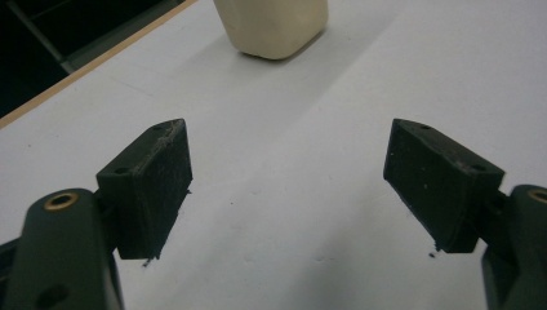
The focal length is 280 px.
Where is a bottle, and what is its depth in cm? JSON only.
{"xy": [270, 26], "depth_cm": 22.6}
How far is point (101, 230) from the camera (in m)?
0.06
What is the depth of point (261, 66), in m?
0.26
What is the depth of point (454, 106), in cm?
17.2
